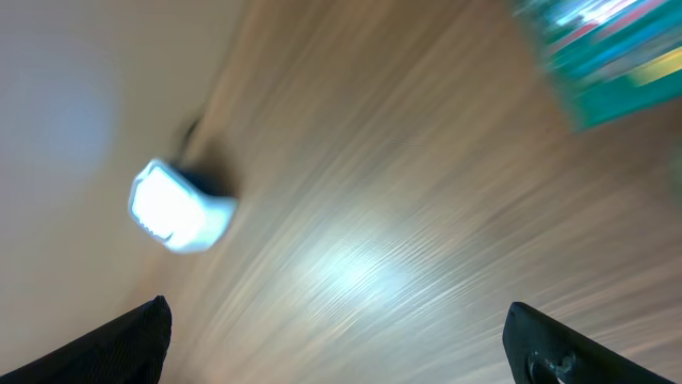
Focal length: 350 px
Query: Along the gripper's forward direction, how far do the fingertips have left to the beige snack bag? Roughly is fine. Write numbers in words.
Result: Beige snack bag not visible
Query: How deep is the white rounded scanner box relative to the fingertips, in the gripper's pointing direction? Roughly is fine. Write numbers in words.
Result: Thirty-six centimetres
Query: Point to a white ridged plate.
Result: White ridged plate not found
